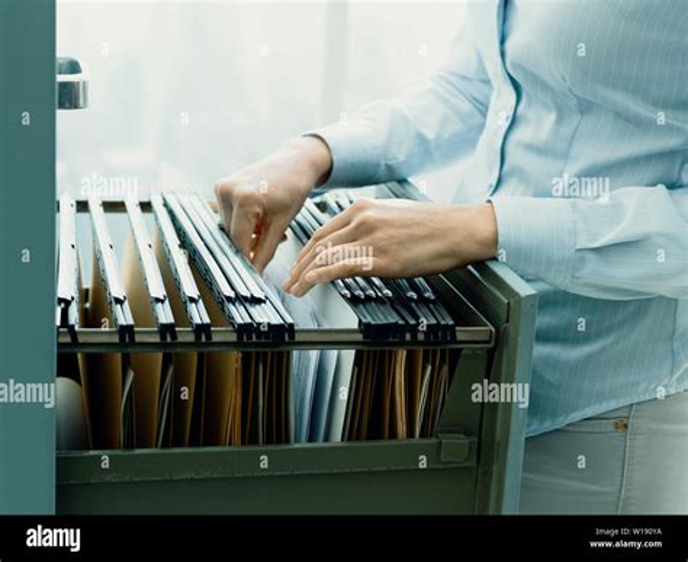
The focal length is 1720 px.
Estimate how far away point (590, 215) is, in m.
1.85
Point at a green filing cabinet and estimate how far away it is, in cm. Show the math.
Pixel: (349, 465)
Endpoints: (57, 508), (527, 382)
Size in pixels = sqrt((527 - 57)**2 + (508 - 382)**2) = 487 px
True size ~ 48.0 cm
Depth = focal length * true size / size in pixels = 1720 * 48.0 / 487 = 169.5 cm
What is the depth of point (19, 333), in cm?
153.6
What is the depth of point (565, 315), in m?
1.97
